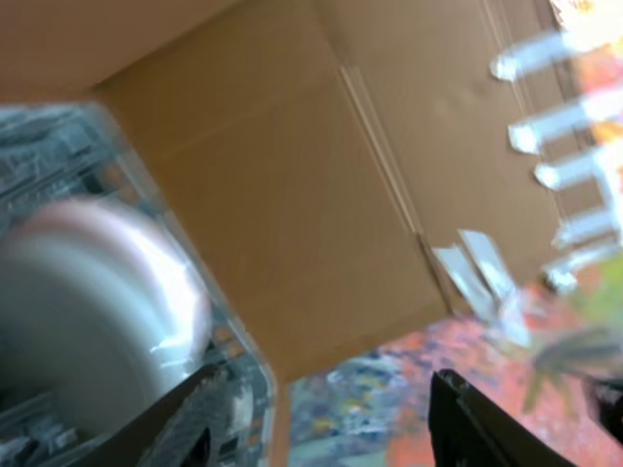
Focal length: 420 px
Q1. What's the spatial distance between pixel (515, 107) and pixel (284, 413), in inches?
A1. 34.7 in

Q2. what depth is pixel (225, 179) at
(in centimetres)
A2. Roughly 88.5 cm from the viewpoint.

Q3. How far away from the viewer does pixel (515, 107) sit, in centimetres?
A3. It's about 83.6 cm away.

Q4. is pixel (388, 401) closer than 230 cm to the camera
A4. Yes.

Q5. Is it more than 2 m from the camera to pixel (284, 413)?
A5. No.

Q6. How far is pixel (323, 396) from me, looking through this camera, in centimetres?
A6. The depth is 103.7 cm.

